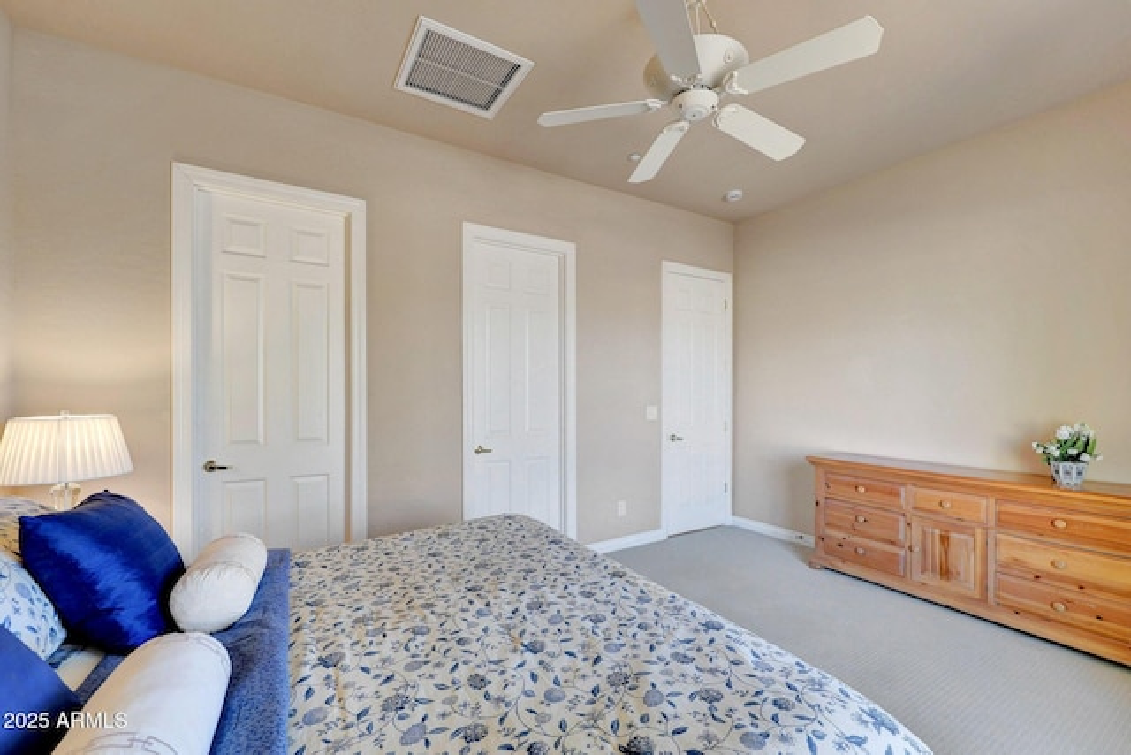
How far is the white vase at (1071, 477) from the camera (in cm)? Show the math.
Opposite edges: (1049, 467), (1088, 467)
Physical size ~ 19.6 cm
Apparent size = 1088 - 1049 = 39 px
Focal length ~ 470 px
Distance = focal length * physical size / apparent size = 470 * 19.6 / 39 = 236.2 cm
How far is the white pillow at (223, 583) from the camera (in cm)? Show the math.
Opposite edges: (253, 535), (186, 632)
Physical size ~ 30.3 cm
Apparent size = sqrt((253 - 186)**2 + (632 - 535)**2) = 118 px
Distance = focal length * physical size / apparent size = 470 * 30.3 / 118 = 120.7 cm
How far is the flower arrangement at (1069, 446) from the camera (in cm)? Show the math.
Opposite edges: (1031, 445), (1097, 442)
Physical size ~ 34.5 cm
Apparent size = sqrt((1097 - 1031)**2 + (445 - 442)**2) = 66 px
Distance = focal length * physical size / apparent size = 470 * 34.5 / 66 = 245.7 cm
